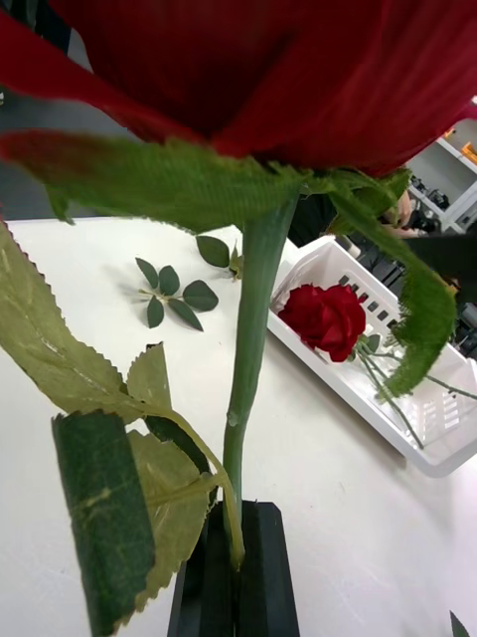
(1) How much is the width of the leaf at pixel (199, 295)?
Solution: 4.8 centimetres
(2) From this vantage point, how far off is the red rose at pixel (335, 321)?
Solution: Estimated at 53.7 centimetres.
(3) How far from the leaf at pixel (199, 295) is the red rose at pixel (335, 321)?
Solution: Around 19.2 centimetres, point to point.
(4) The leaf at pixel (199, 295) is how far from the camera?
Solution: Roughly 54.7 centimetres from the viewpoint.
